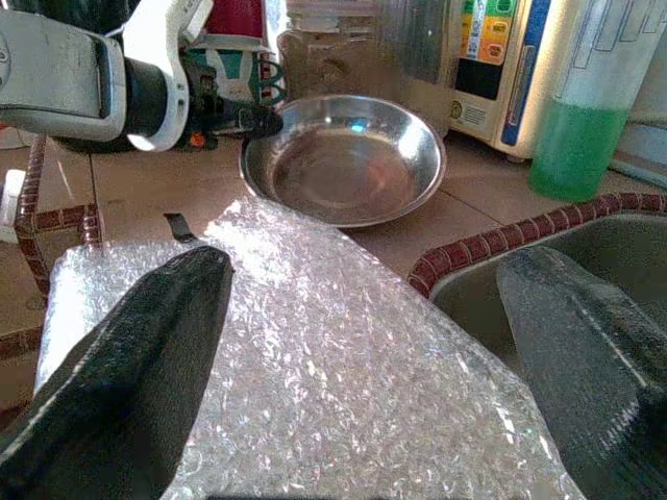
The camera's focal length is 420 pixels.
**how far away is point <213, 54> from the camera in this shot
Answer in centimetres. A rough figure will do.**
~43cm

**Point <31, 330> to point <178, 426>, how far? Answer in centimetres. A rough figure will do.**
~40cm

**How much distance separates the camera from point <577, 17>? Answer in centimetres. A rough figure will do.**
~32cm

**Estimate how far from the lens point <31, 330> is. Answer in centimetres. A rough figure will do.**
~38cm

**what is distance of point <178, 426> to the camera
Answer in centimetres. A rough figure will do.**
~7cm

**Estimate the distance between the camera and point <15, 428>. Answer in centimetres. A rough figure will do.**
~5cm

**Next, the distance between point <213, 54> and point <30, 236>. Answer in centimetres. A rough figure will do.**
~25cm

